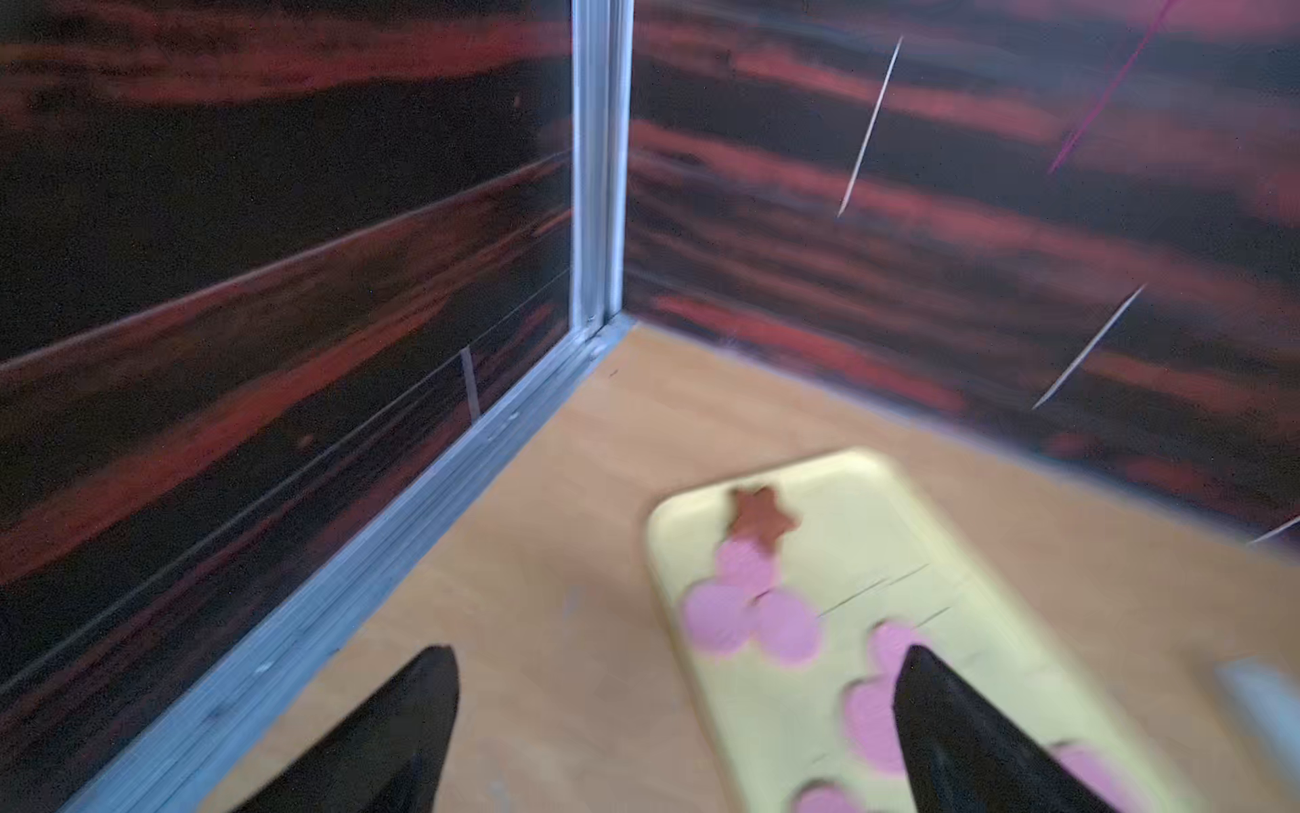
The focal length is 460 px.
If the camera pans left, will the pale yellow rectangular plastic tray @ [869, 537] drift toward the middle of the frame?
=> No
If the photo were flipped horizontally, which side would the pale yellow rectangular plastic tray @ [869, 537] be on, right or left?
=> Left
